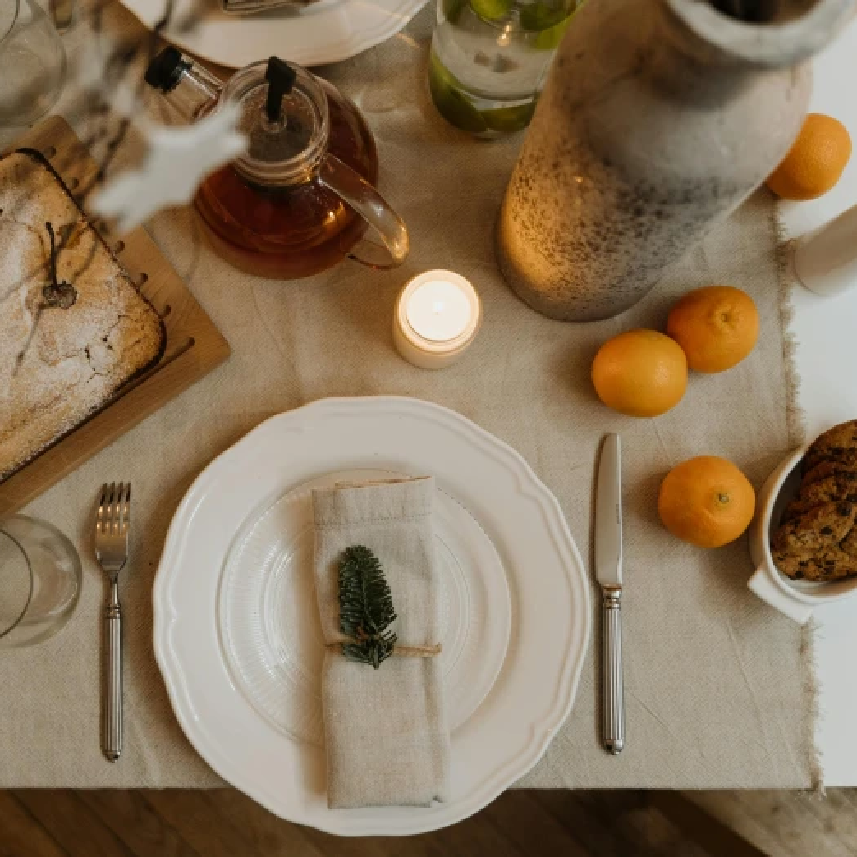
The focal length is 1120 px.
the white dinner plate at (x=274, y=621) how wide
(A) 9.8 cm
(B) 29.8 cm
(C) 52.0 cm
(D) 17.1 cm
(B)
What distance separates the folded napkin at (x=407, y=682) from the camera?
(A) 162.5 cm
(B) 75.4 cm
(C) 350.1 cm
(B)
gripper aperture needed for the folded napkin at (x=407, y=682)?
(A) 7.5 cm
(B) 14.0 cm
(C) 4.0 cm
(A)
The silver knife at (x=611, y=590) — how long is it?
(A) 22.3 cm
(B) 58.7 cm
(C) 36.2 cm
(A)
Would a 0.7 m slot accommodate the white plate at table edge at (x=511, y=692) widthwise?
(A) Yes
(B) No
(A)
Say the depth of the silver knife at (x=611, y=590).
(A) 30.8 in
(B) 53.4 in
(A)
